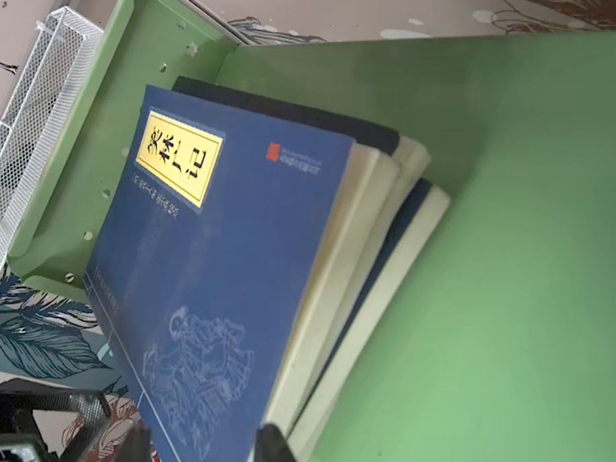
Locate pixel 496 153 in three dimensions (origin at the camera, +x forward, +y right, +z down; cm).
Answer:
(16.8, 5.9, -2.5)

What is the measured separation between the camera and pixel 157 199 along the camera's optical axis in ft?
0.75

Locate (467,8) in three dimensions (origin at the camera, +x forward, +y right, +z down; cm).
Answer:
(45.3, 14.2, -19.4)

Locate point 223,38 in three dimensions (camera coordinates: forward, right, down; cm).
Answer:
(30.4, -5.9, -12.5)

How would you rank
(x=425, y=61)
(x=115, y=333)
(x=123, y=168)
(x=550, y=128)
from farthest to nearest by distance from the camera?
(x=123, y=168)
(x=115, y=333)
(x=425, y=61)
(x=550, y=128)

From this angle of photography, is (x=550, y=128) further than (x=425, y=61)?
No

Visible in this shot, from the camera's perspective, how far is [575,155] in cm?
15.2

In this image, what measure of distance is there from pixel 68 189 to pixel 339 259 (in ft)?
0.68

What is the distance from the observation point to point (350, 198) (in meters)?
0.14

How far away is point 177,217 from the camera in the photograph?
0.21 m

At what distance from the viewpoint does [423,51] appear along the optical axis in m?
0.20

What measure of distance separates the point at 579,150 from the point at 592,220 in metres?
0.02

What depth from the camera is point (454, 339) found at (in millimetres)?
159

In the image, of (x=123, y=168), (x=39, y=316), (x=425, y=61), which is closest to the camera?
(x=425, y=61)

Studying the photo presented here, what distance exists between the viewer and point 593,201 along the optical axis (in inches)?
5.74

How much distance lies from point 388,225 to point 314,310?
0.118ft

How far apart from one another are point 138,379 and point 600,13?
0.43 metres

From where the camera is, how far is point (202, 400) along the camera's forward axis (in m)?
0.17

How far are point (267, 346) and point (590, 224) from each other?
0.09 meters

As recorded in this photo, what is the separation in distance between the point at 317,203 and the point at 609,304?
0.245 ft

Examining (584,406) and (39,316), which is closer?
(584,406)

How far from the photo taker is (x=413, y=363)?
0.17 metres

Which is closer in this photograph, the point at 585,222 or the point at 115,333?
the point at 585,222
